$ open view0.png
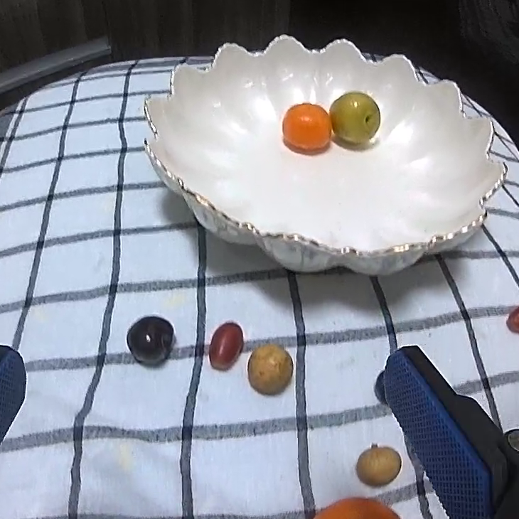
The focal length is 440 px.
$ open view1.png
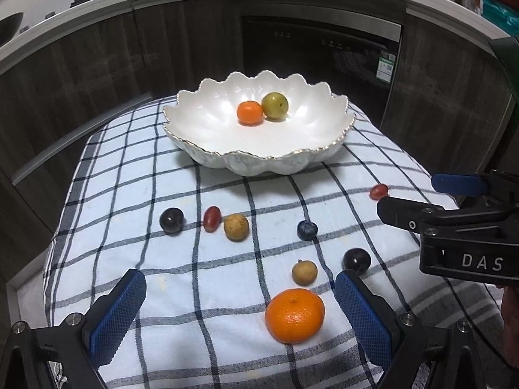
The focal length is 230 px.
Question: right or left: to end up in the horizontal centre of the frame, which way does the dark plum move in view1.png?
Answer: left

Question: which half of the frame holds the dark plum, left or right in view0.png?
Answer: left

